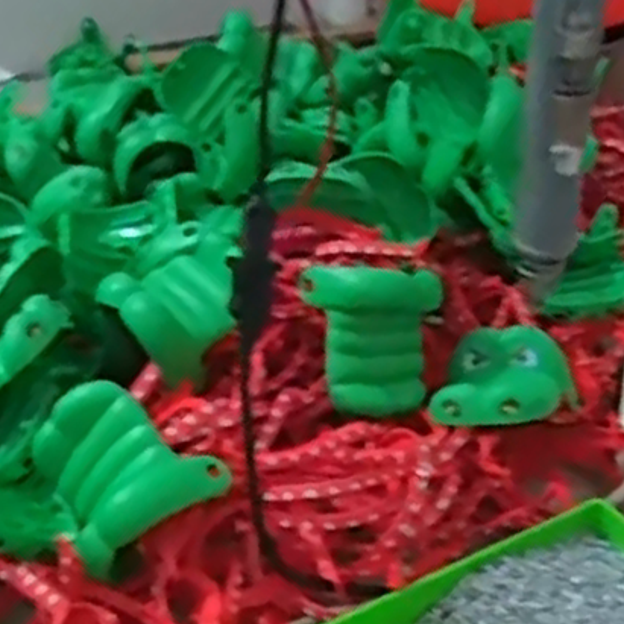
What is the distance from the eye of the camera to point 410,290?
66.0 centimetres

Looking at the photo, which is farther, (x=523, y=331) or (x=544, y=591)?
(x=523, y=331)

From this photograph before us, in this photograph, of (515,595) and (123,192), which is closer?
(515,595)

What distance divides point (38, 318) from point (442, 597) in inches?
11.14

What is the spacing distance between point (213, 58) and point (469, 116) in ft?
0.790

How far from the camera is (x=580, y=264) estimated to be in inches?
30.68

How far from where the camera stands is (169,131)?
93.3cm

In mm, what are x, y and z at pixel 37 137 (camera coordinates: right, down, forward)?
(-221, -141, 865)

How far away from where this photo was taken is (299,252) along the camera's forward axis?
0.730 meters

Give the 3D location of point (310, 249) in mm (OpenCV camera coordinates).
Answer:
(-1, -43, 728)

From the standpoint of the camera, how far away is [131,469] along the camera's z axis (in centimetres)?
56.5

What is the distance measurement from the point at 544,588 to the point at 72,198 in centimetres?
38.8

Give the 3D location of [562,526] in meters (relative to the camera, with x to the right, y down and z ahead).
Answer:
(0.146, 0.125, 0.600)

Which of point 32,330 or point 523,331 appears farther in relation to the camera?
point 523,331

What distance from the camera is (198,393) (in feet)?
2.146

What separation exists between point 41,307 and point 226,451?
0.472 ft

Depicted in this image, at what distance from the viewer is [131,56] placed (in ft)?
4.511

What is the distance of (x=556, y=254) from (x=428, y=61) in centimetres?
31.1

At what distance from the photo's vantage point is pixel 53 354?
755mm

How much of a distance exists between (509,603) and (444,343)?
232mm

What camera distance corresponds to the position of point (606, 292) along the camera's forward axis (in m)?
0.744

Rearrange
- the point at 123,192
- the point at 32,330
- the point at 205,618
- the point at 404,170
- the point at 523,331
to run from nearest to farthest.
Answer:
the point at 205,618, the point at 32,330, the point at 523,331, the point at 404,170, the point at 123,192

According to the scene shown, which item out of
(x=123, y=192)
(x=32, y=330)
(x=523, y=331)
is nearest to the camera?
(x=32, y=330)
